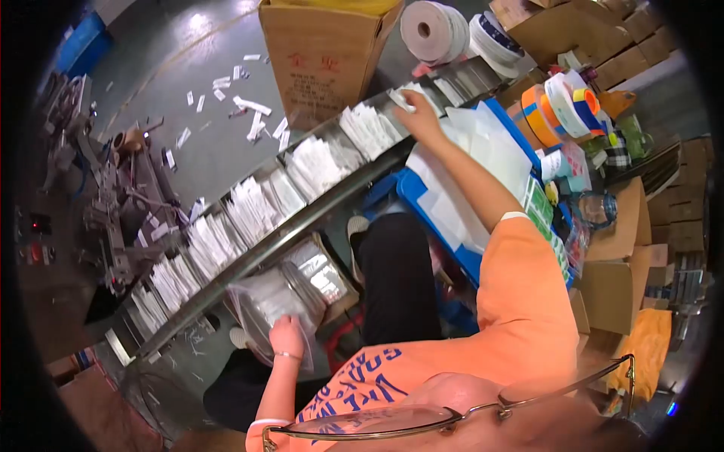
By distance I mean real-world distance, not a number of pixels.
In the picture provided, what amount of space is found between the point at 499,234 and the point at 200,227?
1.787ft

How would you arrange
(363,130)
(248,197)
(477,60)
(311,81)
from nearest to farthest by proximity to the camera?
(248,197), (363,130), (311,81), (477,60)

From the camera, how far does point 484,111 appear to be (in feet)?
1.657

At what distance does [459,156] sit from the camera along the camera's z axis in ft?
1.131

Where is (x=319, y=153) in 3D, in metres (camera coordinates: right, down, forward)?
(-0.104, -0.140, 0.466)

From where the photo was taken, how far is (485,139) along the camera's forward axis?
0.468 meters

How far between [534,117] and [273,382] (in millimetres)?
982

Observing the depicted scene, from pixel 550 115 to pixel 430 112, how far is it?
1.800ft

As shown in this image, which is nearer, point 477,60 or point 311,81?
point 311,81

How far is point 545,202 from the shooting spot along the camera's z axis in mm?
515

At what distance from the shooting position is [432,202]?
44.0 cm

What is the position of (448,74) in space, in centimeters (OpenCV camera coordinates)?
(27.0, -49.5, 63.7)

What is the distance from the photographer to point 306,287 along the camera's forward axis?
67.5 centimetres

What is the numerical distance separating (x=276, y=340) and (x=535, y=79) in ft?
4.665

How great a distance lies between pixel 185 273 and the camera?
0.413 metres

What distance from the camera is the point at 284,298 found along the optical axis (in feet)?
1.632

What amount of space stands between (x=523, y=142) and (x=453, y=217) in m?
0.379

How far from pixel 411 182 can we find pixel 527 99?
594mm

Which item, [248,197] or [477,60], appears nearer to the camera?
[248,197]

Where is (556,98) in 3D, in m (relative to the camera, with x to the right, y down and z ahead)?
(0.542, -0.353, 0.430)

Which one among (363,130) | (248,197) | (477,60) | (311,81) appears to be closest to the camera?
(248,197)

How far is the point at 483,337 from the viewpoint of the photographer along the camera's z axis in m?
0.216
